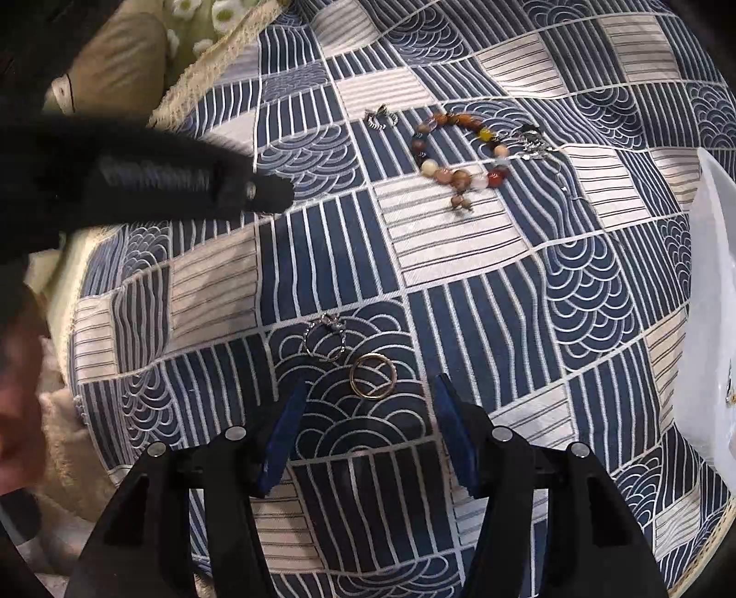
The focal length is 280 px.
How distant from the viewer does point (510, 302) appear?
136mm

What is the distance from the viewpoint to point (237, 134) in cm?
20.4

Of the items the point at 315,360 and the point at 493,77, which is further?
the point at 493,77

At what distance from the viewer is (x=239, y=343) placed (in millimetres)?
148

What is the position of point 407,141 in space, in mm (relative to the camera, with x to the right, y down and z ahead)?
(29, -116, 175)

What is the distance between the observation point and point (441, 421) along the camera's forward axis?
106mm

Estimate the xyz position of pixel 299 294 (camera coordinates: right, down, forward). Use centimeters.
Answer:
(-3.6, -0.6, 15.2)

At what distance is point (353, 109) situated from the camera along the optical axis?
0.193 metres

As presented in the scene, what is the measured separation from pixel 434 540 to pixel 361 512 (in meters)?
0.043

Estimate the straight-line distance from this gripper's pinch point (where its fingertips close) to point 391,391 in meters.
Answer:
0.013

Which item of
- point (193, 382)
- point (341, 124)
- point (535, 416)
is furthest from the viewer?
point (341, 124)

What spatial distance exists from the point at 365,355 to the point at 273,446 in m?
0.072

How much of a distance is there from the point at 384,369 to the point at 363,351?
1.4cm

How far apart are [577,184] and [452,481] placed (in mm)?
209

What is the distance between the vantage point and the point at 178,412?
0.473 ft

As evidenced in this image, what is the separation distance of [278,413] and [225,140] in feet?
0.796

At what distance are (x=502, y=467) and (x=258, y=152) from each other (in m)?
0.245

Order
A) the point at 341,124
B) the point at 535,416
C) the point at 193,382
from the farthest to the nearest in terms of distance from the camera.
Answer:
the point at 341,124 > the point at 193,382 > the point at 535,416

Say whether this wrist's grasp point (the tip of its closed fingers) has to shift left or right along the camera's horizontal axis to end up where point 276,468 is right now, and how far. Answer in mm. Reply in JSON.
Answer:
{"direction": "left", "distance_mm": 29}

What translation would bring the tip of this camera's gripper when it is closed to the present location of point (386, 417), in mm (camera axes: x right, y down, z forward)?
(9, 18, 1)

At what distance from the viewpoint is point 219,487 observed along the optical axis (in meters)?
0.054

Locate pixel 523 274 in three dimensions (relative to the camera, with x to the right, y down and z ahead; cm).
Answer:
(8.7, -1.7, 13.8)

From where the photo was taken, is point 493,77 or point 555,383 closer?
point 555,383

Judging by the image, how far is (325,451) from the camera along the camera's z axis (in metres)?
0.129

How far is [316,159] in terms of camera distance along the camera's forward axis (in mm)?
180

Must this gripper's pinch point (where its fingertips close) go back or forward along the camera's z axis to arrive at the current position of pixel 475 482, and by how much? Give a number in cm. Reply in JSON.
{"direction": "back", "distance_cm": 6.6}
